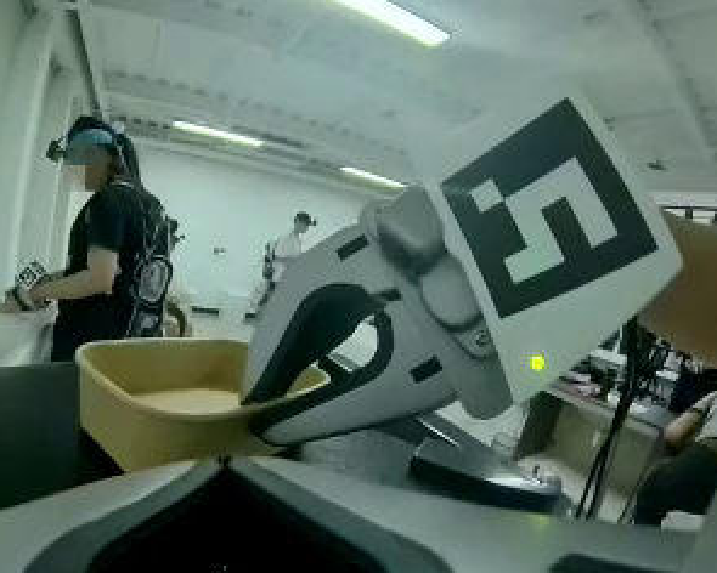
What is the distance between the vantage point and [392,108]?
3.72 m

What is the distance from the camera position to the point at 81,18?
1.75 m

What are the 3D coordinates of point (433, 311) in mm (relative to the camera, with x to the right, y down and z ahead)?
(31, 10, 159)

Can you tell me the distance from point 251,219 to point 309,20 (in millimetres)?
2588

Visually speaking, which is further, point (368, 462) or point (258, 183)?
point (258, 183)

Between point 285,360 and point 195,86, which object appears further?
point 195,86

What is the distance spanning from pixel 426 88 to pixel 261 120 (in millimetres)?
1879

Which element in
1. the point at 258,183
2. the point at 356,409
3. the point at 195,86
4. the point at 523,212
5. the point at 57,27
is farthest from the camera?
the point at 258,183

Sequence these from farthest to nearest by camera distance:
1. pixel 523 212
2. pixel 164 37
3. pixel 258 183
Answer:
pixel 258 183, pixel 164 37, pixel 523 212

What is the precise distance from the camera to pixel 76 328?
979 mm

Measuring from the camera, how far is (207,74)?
3168 millimetres

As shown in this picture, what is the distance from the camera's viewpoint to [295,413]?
0.17m

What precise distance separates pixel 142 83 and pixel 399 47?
8.756ft

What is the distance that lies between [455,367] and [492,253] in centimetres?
5.2

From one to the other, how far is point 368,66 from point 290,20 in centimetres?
78.5

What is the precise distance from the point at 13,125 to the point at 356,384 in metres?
2.65

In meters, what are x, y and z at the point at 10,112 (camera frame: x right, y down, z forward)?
(-2.036, -1.147, 1.442)

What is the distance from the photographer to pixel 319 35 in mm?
2567

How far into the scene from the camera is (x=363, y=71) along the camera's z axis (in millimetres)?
2898

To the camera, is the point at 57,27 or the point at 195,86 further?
the point at 195,86

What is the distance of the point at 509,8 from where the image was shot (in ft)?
6.71

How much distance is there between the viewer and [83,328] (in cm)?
98.7

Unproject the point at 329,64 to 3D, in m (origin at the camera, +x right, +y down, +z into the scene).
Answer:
(-0.128, -1.754, 2.714)
